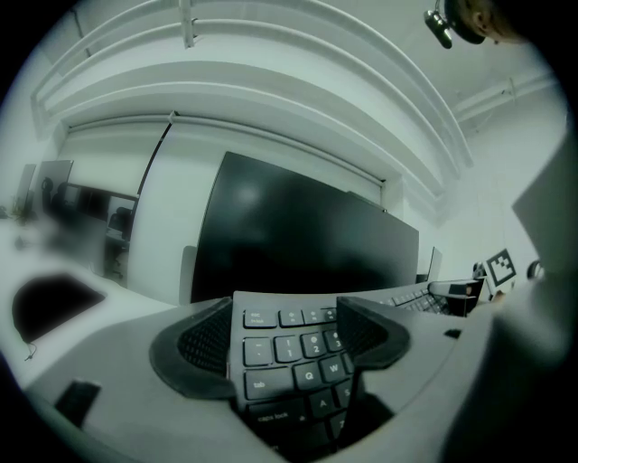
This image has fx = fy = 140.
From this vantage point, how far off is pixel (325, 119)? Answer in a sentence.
The camera is separated from pixel (325, 119) by 70.6 cm.
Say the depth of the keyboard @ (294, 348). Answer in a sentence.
In camera coordinates, the keyboard @ (294, 348) has a depth of 6.6 cm.
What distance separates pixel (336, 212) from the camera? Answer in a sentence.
The distance from the camera to pixel (336, 212) is 22.0 cm.
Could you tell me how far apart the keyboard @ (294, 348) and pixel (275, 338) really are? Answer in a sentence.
The estimated distance from pixel (275, 338) to the keyboard @ (294, 348) is 1.3 cm.
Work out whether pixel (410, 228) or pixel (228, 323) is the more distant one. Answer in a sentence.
In this photo, of pixel (410, 228) and pixel (228, 323), the more distant one is pixel (410, 228).
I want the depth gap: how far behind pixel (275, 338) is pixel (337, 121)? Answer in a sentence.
In this image, pixel (337, 121) is behind pixel (275, 338) by roughly 68.0 cm.
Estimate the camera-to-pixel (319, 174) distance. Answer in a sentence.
Pixel (319, 174) is at a depth of 91.5 cm.
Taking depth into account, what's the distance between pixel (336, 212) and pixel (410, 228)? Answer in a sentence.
The distance separating pixel (336, 212) and pixel (410, 228) is roughly 29.0 cm.
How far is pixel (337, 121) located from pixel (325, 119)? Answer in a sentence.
Pixel (337, 121) and pixel (325, 119) sit about 11.2 cm from each other.
